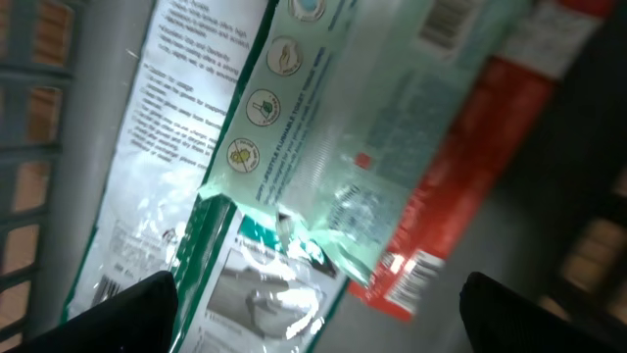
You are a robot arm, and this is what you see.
What's the camera depth reading for the red packet at [461, 185]? -> 12.5cm
The pale green packet at [392, 147] closer than 8cm to the lens? -> nope
Guess how far the white packet at [167, 127] is from the lens. -> 14.8cm
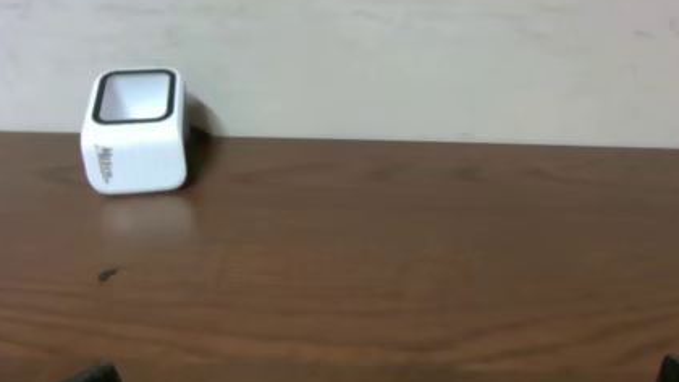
What's the camera depth reading for the plain pale wall at [516, 23]? -> 54.5cm
The surface at [151, 280] closer than 80cm to the lens? -> yep
Guess how far the surface at [105, 240] is from the lens. -> 44.4cm
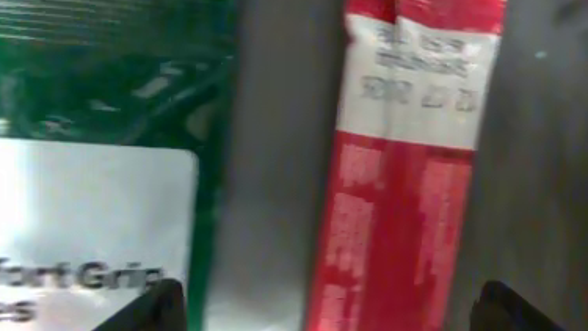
What's the camera depth reading for the green glove packet at [24, 159]? -> 10.6cm
The red stick packet at [408, 159] closer than 20cm to the lens? -> yep
Guess how far the surface at [370, 52] is from the lens. -> 10.7cm
